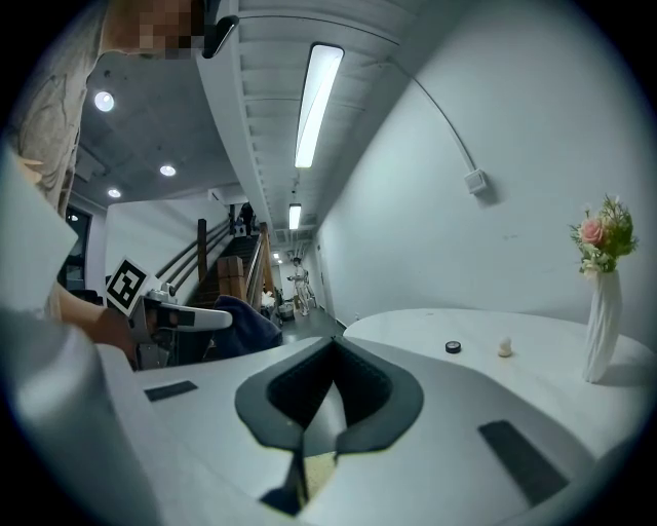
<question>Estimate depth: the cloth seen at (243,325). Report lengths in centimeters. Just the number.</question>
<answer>20.1</answer>
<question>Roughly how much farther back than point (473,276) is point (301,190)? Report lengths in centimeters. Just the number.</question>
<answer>186.9</answer>
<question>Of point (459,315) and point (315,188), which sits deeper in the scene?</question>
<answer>point (315,188)</answer>
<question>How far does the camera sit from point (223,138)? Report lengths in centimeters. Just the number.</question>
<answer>96.4</answer>
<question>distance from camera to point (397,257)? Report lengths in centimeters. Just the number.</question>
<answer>116.1</answer>
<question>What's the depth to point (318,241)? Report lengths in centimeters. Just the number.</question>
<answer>357.0</answer>
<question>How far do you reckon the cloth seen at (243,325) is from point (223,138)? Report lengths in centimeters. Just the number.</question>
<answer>162.2</answer>
